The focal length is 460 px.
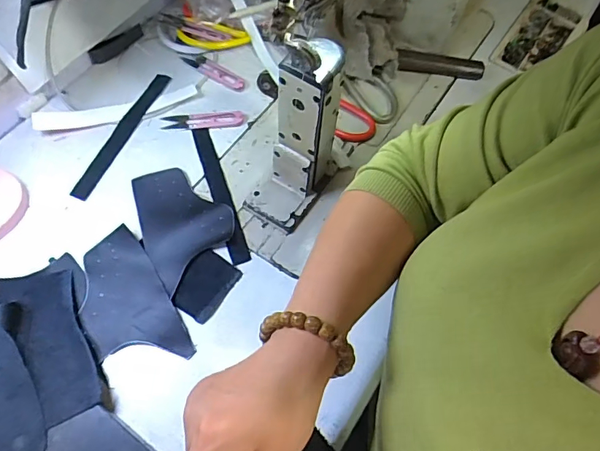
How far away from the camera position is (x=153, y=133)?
58.7 cm

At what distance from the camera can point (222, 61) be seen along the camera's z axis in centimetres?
64.2

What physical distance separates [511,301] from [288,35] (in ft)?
0.846

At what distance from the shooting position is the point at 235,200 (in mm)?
547

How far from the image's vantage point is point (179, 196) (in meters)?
0.543

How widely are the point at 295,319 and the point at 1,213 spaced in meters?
0.409

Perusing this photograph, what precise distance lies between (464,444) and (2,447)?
37.1 cm

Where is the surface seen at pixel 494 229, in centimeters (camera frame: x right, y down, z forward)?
(11.6, 0.2, 27.7)

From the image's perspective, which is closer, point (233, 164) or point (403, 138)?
point (403, 138)

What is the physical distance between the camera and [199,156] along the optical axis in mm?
568

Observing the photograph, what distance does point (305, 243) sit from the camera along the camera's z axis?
520 millimetres

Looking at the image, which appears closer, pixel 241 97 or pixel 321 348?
pixel 321 348

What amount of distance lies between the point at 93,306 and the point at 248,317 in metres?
0.160

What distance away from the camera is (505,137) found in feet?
0.989

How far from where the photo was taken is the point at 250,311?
1.599ft

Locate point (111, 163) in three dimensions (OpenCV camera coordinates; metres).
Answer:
(-0.229, -0.076, 0.563)

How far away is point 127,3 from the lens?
25.59 inches

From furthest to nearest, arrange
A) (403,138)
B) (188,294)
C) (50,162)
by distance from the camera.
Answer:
(50,162) > (188,294) > (403,138)

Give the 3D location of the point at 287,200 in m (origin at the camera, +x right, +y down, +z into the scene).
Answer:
(-0.015, -0.030, 0.539)

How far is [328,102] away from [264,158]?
0.166m

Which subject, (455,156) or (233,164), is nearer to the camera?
(455,156)

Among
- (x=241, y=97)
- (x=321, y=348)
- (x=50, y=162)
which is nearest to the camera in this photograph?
(x=321, y=348)

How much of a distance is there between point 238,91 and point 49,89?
0.244 metres
